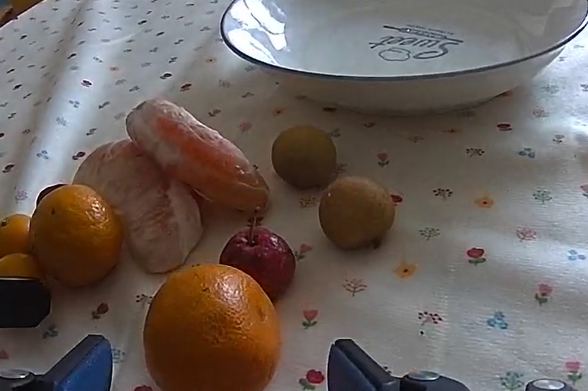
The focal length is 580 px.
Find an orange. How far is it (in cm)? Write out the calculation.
Location: (211, 325)
Edge pixels: (143, 337), (280, 337)
Span in pixels = 280 − 143 = 137 px
Actual span ≈ 3.8 cm
Distance = focal length × actual span / span in pixels = 580 × 3.8 / 137 = 16.1 cm
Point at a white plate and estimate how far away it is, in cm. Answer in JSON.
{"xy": [397, 27], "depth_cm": 33.2}
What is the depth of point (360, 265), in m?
0.201
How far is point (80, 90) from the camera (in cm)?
36.7
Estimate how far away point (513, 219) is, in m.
0.197
